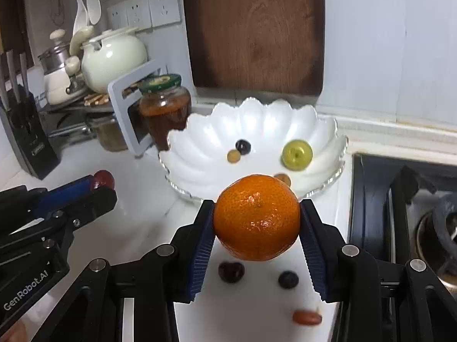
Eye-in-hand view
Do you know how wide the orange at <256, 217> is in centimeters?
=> 4.3cm
